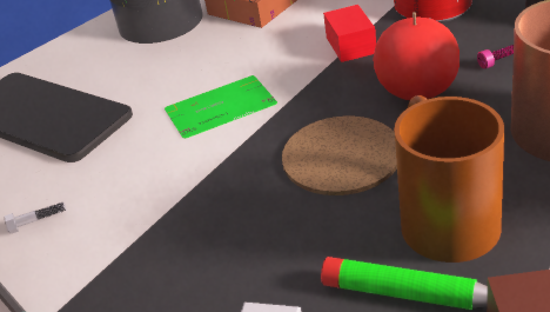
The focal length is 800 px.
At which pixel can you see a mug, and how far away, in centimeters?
[454,188], 46.8 centimeters

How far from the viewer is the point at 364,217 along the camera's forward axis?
1.804 feet

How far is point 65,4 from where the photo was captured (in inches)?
100.69

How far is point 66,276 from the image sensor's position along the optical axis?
0.548m

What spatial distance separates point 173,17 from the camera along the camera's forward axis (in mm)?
775

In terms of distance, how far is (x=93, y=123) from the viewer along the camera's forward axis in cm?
67.5

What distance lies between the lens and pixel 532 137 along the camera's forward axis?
0.565 metres

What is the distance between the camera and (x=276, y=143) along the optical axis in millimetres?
630

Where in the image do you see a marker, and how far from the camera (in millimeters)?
[404,283], 478 millimeters

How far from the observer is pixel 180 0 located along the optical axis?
77.2 centimetres
